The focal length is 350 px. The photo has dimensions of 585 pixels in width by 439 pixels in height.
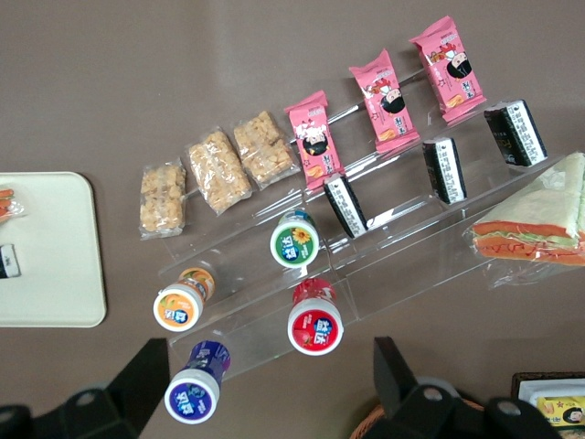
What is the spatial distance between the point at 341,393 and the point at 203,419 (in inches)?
12.58

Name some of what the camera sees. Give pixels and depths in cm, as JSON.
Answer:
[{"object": "flat cream rectangular tray", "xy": [56, 275], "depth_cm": 59.8}]

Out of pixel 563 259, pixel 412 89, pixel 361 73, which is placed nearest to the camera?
pixel 563 259

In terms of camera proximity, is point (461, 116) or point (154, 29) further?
point (154, 29)

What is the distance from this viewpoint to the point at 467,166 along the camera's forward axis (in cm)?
53.3

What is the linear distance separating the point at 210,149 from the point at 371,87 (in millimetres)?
243

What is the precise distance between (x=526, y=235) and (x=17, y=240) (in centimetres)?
74.0

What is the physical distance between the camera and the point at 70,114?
552 mm

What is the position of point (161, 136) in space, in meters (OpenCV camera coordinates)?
(-0.212, -0.131, 0.551)

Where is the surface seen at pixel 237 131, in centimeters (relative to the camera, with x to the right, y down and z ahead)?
(-8.8, -13.1, 52.1)

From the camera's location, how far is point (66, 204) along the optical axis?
0.575m

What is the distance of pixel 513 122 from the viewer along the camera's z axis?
0.392 metres

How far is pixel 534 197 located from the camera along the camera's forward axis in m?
0.356

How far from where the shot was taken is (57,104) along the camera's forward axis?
0.550 meters

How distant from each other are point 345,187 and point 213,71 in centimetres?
28.8

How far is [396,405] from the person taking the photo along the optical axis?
104 mm

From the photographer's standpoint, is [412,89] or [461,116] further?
[412,89]

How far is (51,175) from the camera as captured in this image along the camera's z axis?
1.857ft
